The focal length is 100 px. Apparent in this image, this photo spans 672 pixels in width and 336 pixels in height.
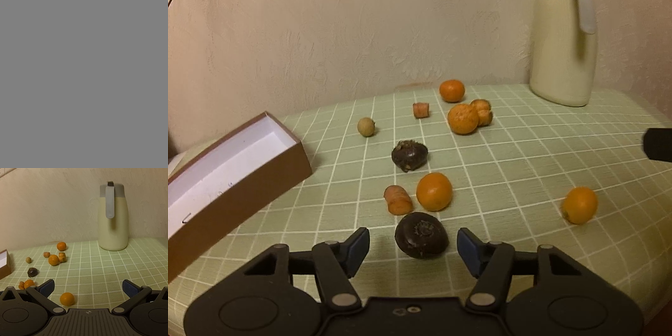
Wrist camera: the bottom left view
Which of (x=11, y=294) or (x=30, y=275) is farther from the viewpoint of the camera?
(x=30, y=275)

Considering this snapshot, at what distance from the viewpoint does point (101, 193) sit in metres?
0.33

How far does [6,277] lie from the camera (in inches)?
12.52

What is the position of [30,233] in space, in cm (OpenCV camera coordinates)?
(-29.0, -10.4, 50.3)

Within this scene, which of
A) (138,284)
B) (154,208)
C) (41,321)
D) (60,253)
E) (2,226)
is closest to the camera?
(41,321)

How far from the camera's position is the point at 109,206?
0.28 metres

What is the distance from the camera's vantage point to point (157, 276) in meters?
0.25

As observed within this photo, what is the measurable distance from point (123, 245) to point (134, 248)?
0.212 ft

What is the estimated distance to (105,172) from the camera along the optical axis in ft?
1.16

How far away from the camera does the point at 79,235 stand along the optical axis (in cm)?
50.8

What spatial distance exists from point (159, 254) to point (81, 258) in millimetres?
314

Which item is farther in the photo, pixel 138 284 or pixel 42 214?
pixel 42 214

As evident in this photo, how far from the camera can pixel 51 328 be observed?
0.132ft

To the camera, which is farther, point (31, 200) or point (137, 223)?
point (137, 223)

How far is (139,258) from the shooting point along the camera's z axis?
337 millimetres

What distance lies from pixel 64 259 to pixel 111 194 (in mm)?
264

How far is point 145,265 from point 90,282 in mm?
195

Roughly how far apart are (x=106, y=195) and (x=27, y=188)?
390mm

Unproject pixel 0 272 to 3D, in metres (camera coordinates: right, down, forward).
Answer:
(-0.326, 0.076, 0.299)

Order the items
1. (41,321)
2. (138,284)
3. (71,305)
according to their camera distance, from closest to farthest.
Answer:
(41,321), (71,305), (138,284)

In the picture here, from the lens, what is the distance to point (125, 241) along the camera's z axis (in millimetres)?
383

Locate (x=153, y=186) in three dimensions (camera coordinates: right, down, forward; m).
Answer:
(0.345, -0.337, 0.355)

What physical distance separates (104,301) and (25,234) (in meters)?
0.52
